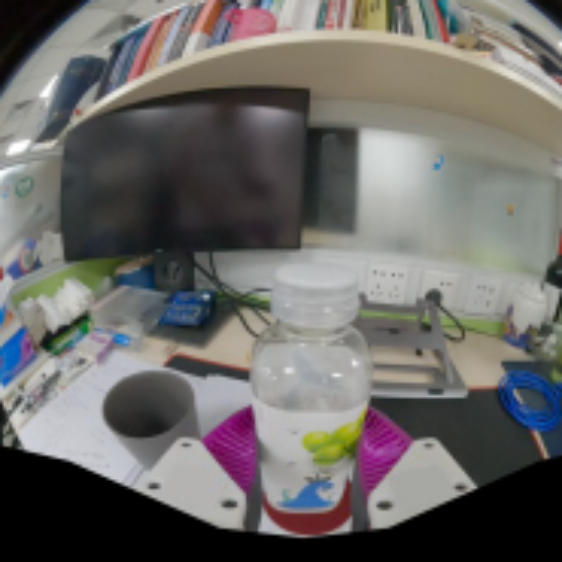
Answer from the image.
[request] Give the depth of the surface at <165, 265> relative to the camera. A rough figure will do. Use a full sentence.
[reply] The surface at <165, 265> lies at roughly 57 cm from the camera.
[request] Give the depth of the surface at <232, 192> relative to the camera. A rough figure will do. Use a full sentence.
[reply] The surface at <232, 192> lies at roughly 46 cm from the camera.
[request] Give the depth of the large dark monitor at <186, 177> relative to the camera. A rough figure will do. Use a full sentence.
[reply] The large dark monitor at <186, 177> lies at roughly 44 cm from the camera.
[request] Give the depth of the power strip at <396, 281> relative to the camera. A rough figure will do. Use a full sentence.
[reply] The power strip at <396, 281> lies at roughly 50 cm from the camera.
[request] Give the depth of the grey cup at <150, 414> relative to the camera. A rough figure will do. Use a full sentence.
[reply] The grey cup at <150, 414> lies at roughly 22 cm from the camera.
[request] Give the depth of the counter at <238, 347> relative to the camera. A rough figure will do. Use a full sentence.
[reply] The counter at <238, 347> lies at roughly 45 cm from the camera.
